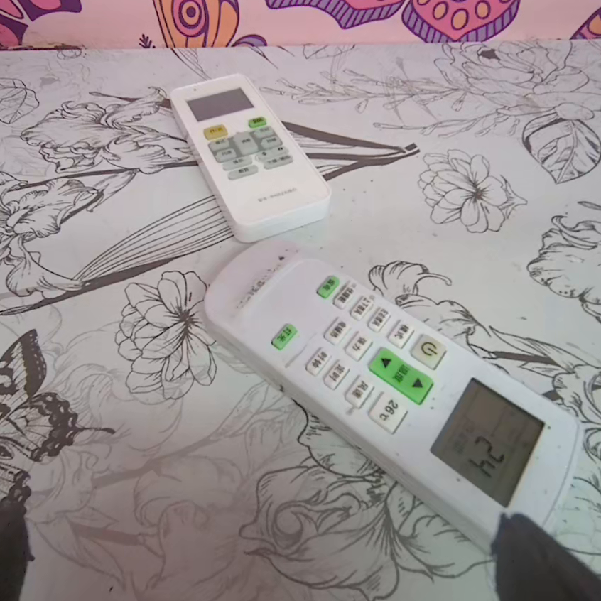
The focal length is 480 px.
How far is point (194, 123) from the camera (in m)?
0.287
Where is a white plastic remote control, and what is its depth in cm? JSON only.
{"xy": [470, 440], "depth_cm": 16.6}
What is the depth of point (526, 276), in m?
0.230
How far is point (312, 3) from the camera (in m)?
0.396
